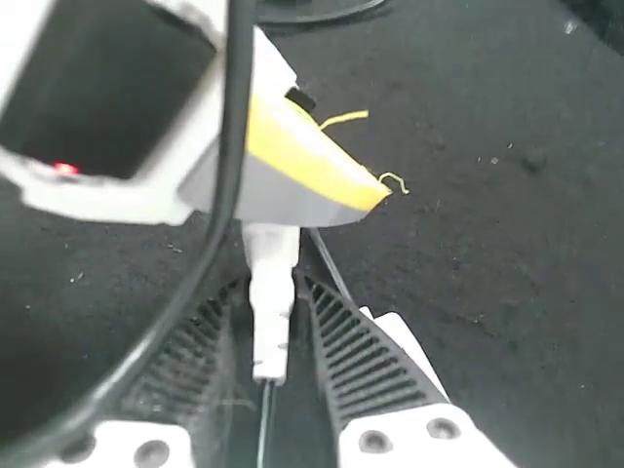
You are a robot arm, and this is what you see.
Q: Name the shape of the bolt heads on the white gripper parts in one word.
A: Round
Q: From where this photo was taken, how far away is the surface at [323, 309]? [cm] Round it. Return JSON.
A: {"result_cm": 12}
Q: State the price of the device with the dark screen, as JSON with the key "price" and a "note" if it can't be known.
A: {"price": null, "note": "The photo doesn't show what the device cost."}
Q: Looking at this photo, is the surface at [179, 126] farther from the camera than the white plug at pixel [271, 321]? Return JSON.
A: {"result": false}
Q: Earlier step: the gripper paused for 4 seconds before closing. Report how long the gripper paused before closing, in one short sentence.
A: The gripper paused for 4 seconds.
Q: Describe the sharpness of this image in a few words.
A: Somewhat soft and blurry
